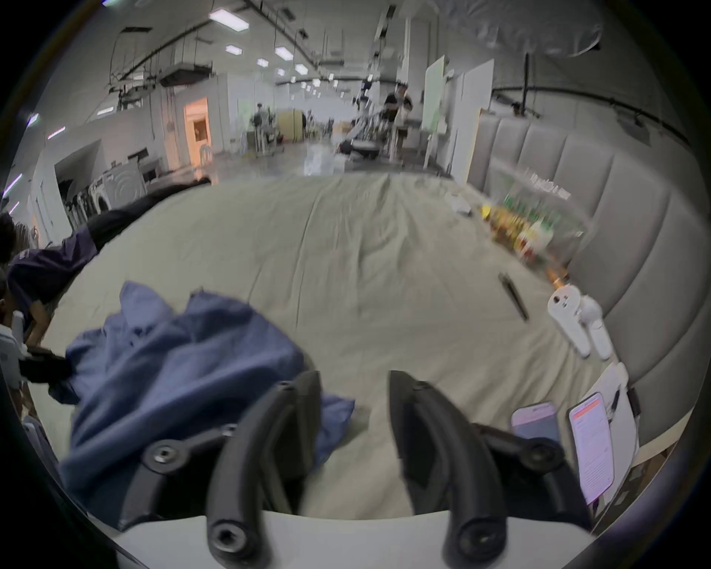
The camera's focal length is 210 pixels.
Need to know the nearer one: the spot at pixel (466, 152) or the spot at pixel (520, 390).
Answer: The spot at pixel (520, 390).
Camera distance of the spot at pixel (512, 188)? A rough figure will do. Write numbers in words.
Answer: Thirty-one centimetres.
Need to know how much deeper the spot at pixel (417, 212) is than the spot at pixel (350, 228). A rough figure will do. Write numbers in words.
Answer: Seven centimetres.
